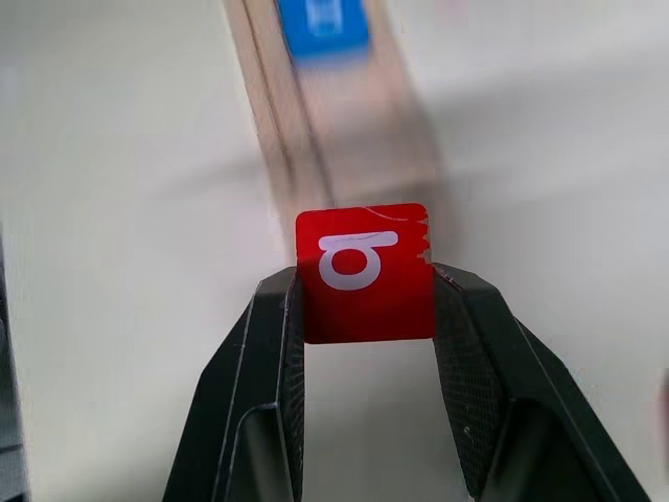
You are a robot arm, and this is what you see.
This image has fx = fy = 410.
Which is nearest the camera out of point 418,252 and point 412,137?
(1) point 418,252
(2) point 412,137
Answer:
(1) point 418,252
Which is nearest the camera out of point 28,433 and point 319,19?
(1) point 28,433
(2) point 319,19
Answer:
(1) point 28,433
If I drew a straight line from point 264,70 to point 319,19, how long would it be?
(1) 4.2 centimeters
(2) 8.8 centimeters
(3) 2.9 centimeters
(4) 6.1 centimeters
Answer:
(3) 2.9 centimeters
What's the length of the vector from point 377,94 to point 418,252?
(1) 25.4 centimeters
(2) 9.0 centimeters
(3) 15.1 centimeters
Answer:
(2) 9.0 centimeters
